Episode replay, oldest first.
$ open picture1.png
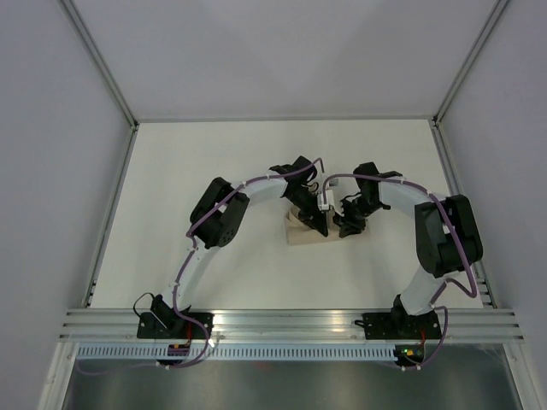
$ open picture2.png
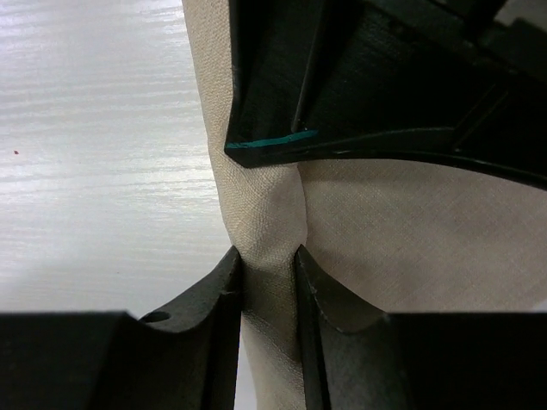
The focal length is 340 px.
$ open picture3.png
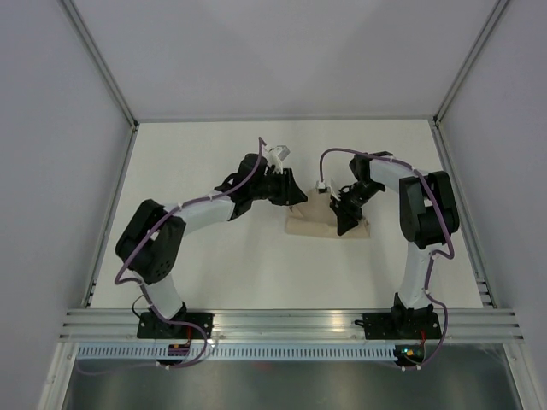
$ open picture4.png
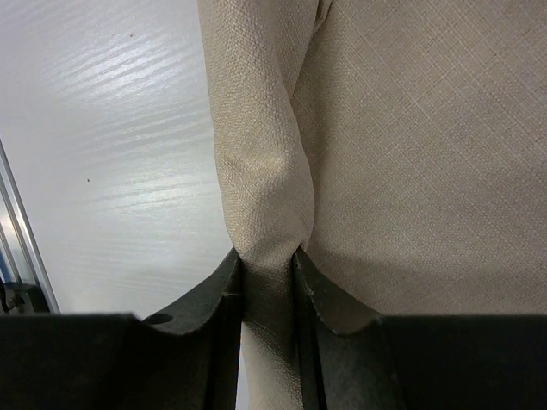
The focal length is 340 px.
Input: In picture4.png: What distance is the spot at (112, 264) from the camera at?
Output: 0.228 m.
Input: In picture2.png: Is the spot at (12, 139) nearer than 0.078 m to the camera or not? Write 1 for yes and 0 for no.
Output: 0
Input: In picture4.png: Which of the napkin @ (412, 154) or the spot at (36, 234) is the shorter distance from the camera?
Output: The napkin @ (412, 154).
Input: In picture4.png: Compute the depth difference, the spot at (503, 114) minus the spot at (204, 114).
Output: -0.053 m.
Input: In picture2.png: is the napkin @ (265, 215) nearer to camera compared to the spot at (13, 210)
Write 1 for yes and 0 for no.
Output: 1
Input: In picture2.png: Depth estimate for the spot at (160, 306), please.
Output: 0.179 m.
